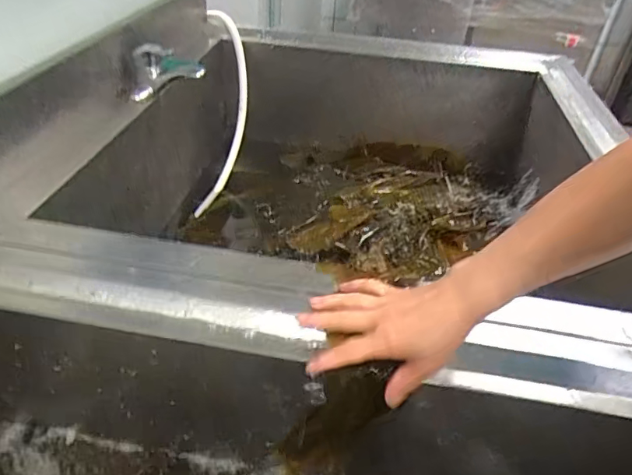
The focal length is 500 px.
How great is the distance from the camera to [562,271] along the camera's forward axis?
0.42 metres

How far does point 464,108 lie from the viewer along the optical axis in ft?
4.31

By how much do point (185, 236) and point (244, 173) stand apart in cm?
32.3

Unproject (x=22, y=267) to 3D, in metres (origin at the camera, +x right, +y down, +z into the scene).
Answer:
(-0.313, 0.032, 0.519)

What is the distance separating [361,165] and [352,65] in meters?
0.25

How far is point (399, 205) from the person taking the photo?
118.2 centimetres

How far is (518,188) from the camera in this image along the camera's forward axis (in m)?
1.08

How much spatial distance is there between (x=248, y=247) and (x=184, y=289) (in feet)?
1.78

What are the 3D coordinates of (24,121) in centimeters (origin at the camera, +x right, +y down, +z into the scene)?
(-43.4, -17.3, 73.2)

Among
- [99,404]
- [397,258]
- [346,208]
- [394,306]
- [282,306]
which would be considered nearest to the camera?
[394,306]

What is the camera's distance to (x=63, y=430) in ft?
2.06

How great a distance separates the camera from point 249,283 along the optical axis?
53.0cm

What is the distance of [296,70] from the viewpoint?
128.6 centimetres

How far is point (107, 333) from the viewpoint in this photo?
1.626 ft

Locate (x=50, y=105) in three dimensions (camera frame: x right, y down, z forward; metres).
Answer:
(-0.417, -0.208, 0.776)

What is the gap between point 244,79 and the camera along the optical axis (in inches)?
50.71

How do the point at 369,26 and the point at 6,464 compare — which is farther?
the point at 369,26

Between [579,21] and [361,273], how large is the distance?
7.066ft

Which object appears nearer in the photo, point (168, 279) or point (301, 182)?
point (168, 279)

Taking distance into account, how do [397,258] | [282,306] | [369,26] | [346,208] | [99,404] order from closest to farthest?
1. [282,306]
2. [99,404]
3. [397,258]
4. [346,208]
5. [369,26]

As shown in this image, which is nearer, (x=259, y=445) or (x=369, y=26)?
(x=259, y=445)

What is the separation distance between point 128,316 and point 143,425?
179 mm

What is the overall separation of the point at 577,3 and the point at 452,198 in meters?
1.84
